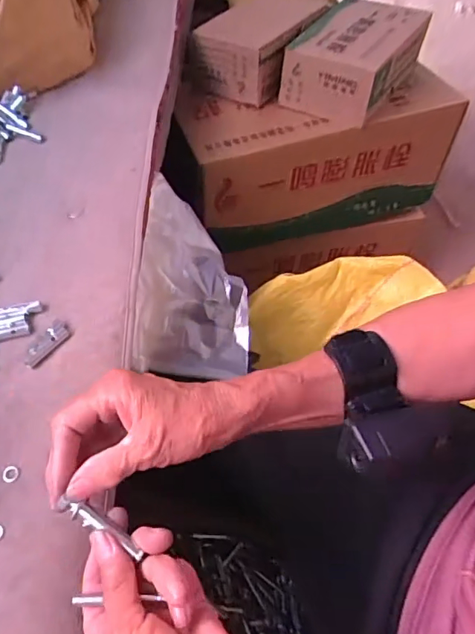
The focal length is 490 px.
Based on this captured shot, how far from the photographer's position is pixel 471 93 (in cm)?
134.6

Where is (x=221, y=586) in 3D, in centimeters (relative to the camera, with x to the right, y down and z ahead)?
(-2.3, 33.1, 57.7)

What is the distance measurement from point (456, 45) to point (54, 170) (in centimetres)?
133.8

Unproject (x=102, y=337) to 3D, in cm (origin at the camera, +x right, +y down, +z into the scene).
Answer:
(-11.7, 1.9, 40.3)

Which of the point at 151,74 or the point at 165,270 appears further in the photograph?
the point at 151,74

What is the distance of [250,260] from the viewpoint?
2.838ft

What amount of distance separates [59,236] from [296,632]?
0.539 metres

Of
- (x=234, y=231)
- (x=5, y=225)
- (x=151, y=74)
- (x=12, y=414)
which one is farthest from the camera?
(x=234, y=231)

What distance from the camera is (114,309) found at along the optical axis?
1.379 feet

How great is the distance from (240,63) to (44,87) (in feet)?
0.877

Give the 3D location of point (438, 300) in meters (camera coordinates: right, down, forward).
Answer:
(0.129, -0.008, 0.368)

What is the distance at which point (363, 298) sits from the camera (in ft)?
2.045

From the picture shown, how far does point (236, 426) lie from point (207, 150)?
490 millimetres

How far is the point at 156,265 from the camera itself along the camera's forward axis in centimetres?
50.0

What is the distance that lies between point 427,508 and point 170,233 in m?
0.484

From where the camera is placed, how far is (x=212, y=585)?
22.72 inches

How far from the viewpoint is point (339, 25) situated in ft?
2.392

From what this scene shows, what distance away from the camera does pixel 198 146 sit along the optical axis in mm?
699

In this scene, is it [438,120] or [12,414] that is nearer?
[12,414]

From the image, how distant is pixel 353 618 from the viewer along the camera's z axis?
0.614 metres

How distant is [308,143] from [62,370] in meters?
0.493

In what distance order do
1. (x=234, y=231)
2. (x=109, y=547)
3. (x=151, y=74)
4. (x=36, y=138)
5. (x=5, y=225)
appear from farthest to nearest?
(x=234, y=231), (x=151, y=74), (x=36, y=138), (x=5, y=225), (x=109, y=547)

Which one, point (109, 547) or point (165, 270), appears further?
point (165, 270)
